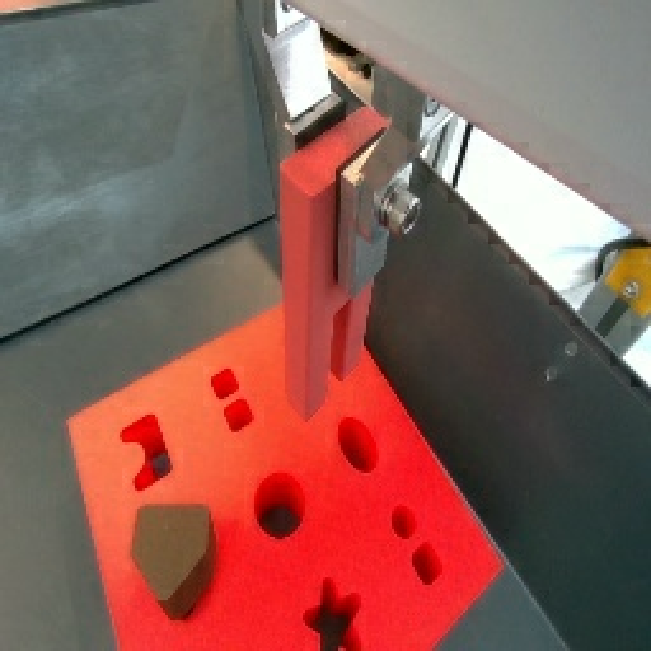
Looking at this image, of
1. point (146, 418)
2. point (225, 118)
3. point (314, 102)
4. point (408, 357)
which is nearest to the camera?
point (314, 102)

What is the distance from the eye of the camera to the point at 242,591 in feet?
0.821

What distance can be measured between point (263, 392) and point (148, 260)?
0.199 metres

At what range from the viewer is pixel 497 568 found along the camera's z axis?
27.4 centimetres

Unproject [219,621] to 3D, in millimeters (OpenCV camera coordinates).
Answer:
(-60, 136, 241)

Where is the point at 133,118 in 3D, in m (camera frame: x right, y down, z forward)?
(-0.196, -0.165, 0.418)

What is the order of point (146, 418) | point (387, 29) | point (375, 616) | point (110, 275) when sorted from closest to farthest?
point (387, 29), point (375, 616), point (146, 418), point (110, 275)

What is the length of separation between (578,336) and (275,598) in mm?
237

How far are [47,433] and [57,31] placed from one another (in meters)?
0.291

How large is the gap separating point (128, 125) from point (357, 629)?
1.354 feet

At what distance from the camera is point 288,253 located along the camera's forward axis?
0.135 metres

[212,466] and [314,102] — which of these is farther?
[212,466]

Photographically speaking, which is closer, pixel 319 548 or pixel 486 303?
pixel 319 548

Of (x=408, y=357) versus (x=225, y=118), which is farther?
(x=225, y=118)

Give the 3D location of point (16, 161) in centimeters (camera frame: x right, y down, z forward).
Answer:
(-28.6, -11.7, 37.2)

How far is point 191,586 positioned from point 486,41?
0.759 feet

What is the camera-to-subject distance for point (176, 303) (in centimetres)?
41.8

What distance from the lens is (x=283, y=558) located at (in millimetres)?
262

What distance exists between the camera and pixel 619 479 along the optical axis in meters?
0.258

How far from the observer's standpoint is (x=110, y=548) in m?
0.253

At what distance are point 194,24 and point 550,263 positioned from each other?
41.6 cm

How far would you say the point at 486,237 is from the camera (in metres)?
0.301

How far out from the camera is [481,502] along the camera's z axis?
0.338 metres
